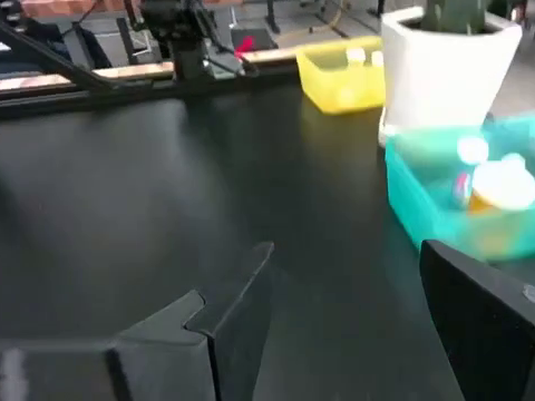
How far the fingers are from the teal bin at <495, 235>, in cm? about 20.3 cm
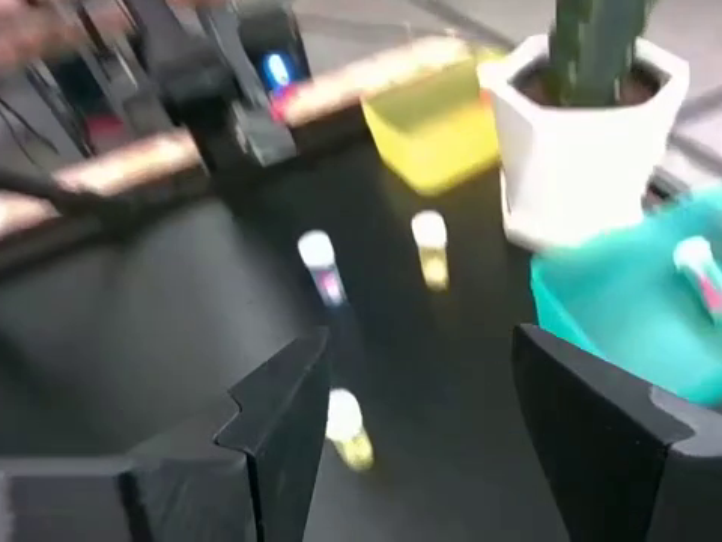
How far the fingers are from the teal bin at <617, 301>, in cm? about 32.6 cm
